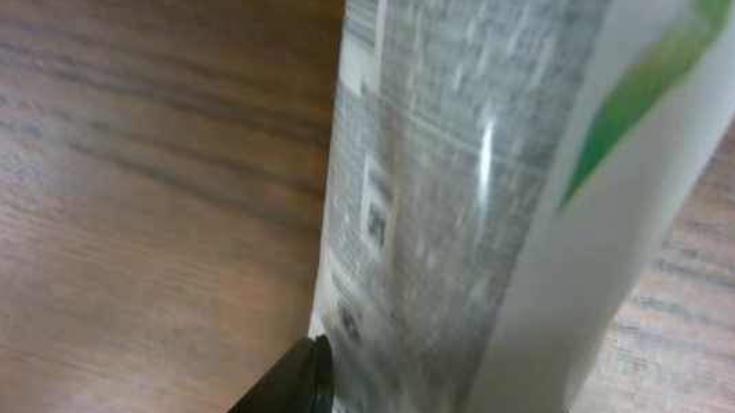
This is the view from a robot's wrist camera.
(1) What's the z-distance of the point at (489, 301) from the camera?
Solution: The image puts the point at (489, 301) at a depth of 69 millimeters.
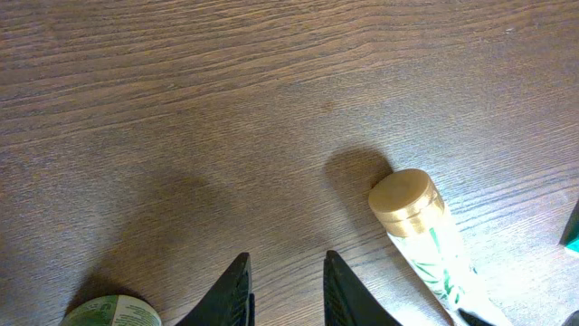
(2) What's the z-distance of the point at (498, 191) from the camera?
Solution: The image puts the point at (498, 191) at a depth of 280 millimeters.
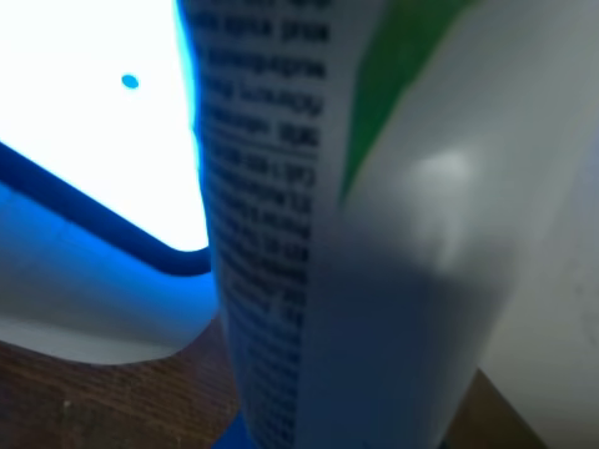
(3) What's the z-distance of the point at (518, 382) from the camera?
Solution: The image puts the point at (518, 382) at a depth of 427 millimeters.
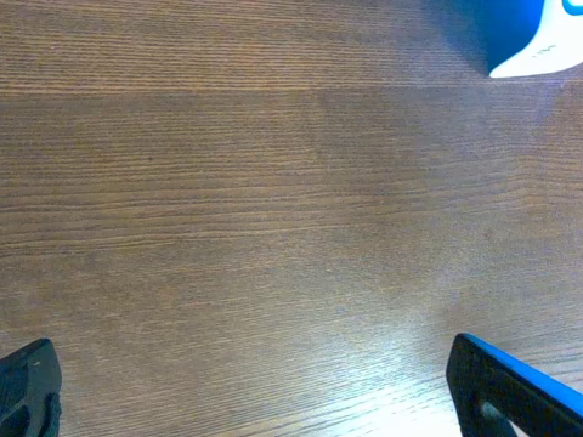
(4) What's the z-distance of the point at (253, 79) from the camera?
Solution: The image puts the point at (253, 79) at a depth of 284 millimeters.
